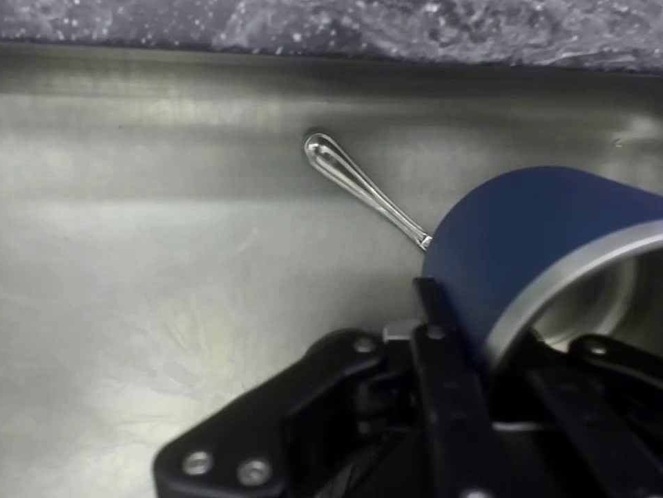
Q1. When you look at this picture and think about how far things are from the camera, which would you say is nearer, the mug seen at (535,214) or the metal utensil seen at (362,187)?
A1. mug

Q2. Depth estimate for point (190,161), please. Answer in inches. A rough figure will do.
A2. 12

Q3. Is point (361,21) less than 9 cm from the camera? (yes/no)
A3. No

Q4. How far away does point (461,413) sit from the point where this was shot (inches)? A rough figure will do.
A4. 3

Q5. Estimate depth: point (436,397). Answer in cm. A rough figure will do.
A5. 9

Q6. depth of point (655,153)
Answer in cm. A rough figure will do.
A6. 34

